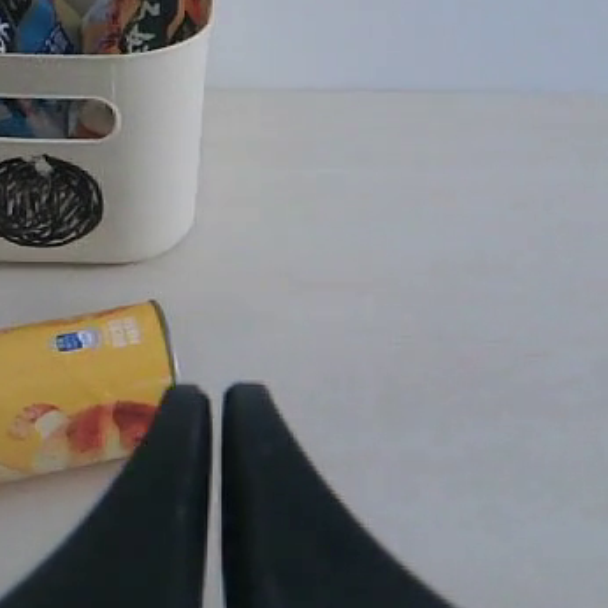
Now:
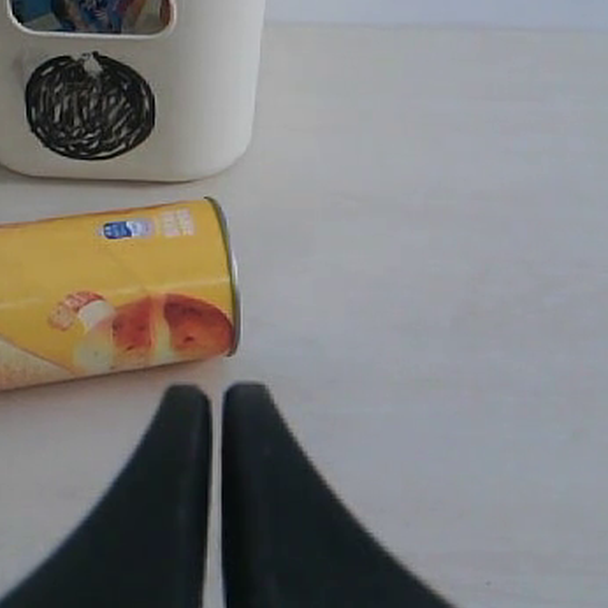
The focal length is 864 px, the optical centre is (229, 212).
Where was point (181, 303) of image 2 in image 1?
[129, 408]
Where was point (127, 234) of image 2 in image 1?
[78, 346]
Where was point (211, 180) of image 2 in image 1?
[157, 260]
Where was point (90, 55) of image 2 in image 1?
[40, 157]
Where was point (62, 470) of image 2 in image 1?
[23, 566]
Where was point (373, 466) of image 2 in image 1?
hidden
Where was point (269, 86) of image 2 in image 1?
[211, 158]
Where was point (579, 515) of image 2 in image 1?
[483, 589]
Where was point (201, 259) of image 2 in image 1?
[146, 365]
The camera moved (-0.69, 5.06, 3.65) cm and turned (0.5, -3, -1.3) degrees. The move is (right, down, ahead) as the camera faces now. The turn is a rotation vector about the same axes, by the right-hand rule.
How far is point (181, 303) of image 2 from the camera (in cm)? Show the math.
Match in image 1: (129, 408)
Lens distortion: small
Without the rotation = (129, 408) rotated by (-0.5, 3, 1.3) degrees = (170, 413)
Disparity in y = 413 - 303 = 110 px
Pixels from centre = 413 - 212 = 201 px
Depth = (focal length × move down - pixels from centre × move ahead) / disparity = (864 × 5.06 - 201 × 3.65) / 110 = (4371.84 - 733.65) / 110 = 3638.19 / 110 = 33.1 cm
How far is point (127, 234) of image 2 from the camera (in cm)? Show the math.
Match in image 1: (78, 346)
Lens distortion: small
Without the rotation = (78, 346) rotated by (-0.5, 3, 1.3) degrees = (121, 350)
Disparity in y = 350 - 234 = 116 px
Pixels from centre = 350 - 212 = 138 px
Depth = (focal length × move down - pixels from centre × move ahead) / disparity = (864 × 5.06 - 138 × 3.65) / 116 = (4371.84 - 503.7) / 116 = 3868.14 / 116 = 33.3 cm
